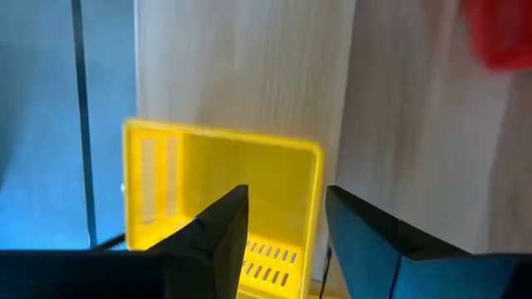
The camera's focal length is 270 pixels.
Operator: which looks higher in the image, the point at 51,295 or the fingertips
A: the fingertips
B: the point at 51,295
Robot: A: the fingertips
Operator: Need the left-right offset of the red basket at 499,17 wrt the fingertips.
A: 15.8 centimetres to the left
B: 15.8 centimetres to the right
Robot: B: 15.8 centimetres to the right
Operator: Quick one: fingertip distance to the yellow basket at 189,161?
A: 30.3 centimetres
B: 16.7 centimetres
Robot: B: 16.7 centimetres
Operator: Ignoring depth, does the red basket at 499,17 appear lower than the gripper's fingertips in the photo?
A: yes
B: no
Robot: B: no
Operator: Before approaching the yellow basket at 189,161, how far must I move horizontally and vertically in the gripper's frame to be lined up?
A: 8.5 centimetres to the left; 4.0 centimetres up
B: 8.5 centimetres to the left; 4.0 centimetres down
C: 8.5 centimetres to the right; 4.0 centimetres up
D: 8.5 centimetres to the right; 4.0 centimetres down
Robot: B: 8.5 centimetres to the left; 4.0 centimetres down
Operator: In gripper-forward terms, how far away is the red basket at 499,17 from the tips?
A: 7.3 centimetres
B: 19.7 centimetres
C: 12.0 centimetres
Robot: C: 12.0 centimetres
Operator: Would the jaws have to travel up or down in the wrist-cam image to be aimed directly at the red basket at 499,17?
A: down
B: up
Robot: B: up
